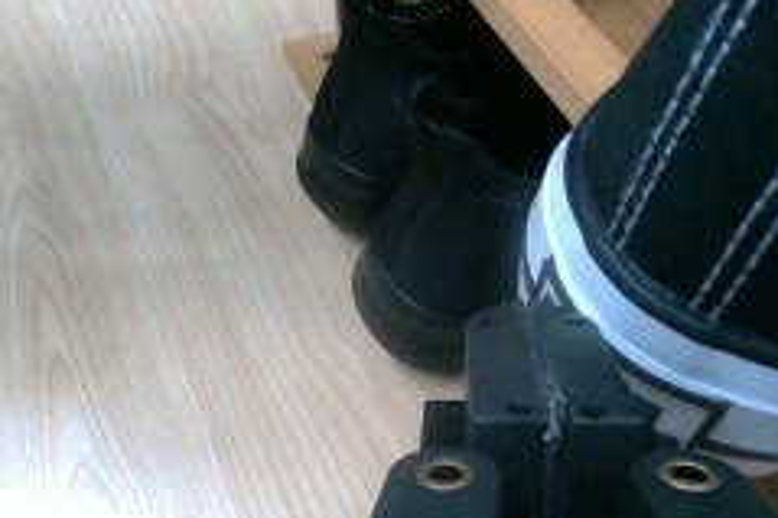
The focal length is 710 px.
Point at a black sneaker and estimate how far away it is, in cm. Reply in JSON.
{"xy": [437, 259], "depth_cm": 28.8}
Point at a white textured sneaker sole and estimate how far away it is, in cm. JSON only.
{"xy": [763, 415], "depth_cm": 12.7}
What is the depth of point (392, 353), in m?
0.33
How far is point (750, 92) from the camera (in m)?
0.11
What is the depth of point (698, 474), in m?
0.07
